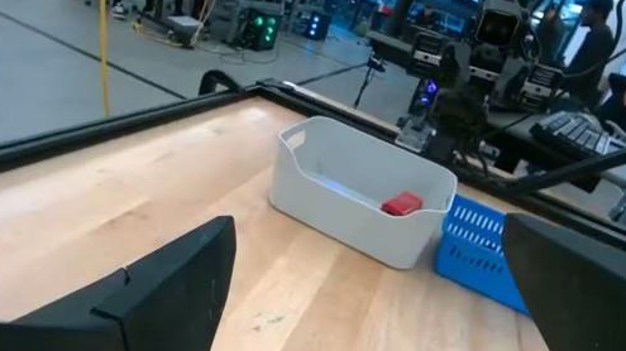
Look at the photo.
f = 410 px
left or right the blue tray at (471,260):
Right
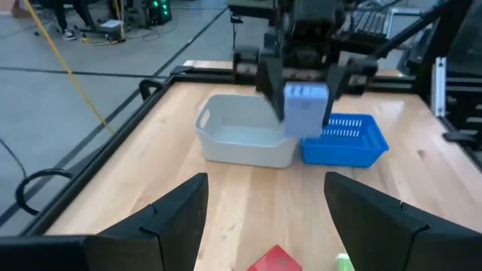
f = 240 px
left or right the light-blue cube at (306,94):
Right
